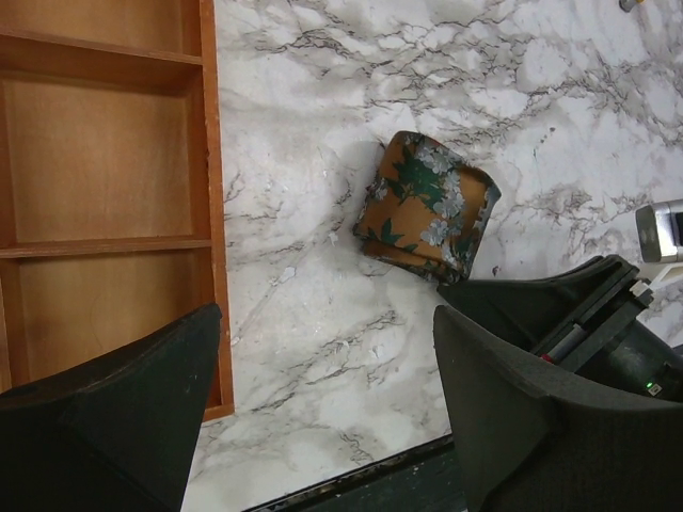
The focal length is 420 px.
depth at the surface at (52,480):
0.064 m
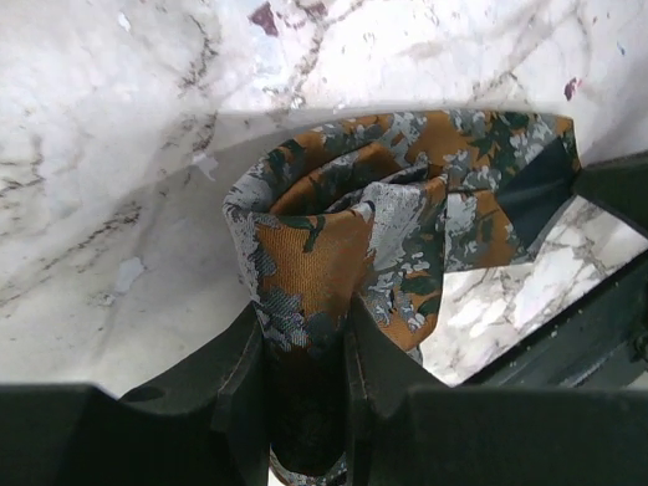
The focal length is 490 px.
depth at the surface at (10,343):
0.142 m
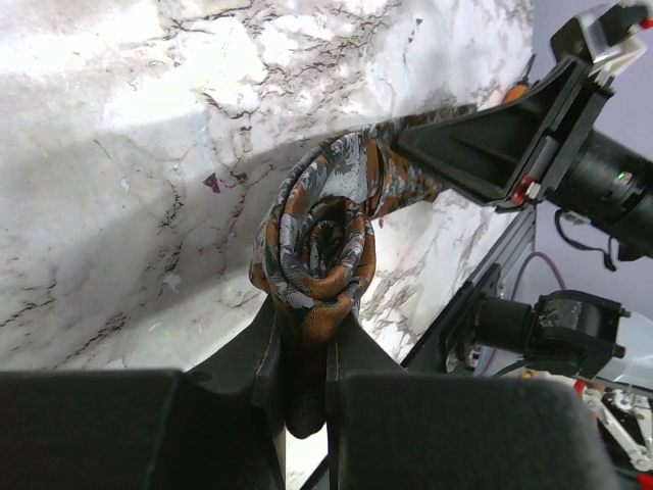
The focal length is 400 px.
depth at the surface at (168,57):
0.154 m
